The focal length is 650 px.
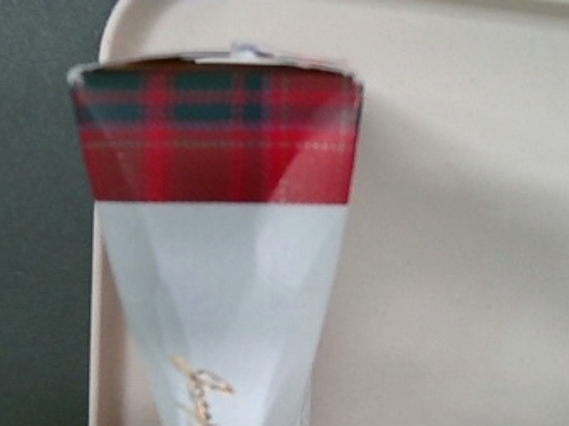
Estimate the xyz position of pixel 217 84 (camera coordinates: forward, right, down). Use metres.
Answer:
(0.110, -0.011, -0.021)

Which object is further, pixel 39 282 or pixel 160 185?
pixel 39 282

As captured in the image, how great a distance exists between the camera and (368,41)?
0.206 meters

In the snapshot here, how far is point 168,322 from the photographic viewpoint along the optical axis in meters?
0.110

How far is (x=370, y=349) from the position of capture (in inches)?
8.77

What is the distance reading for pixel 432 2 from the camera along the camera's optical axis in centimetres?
20.4

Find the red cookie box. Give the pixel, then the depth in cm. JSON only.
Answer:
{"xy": [217, 290], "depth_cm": 11.1}

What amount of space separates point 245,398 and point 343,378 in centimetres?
12.0

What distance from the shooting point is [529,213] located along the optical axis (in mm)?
216

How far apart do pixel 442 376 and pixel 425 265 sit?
1.62 inches

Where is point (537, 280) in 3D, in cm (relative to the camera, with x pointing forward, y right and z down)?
(22.0, 8.6, 2.3)

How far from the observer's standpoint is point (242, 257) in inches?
4.37

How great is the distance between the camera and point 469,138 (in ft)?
0.694

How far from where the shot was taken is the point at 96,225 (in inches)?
8.41

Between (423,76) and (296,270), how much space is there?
0.116 meters

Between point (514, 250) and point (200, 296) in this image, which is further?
point (514, 250)

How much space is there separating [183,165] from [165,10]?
10.7cm
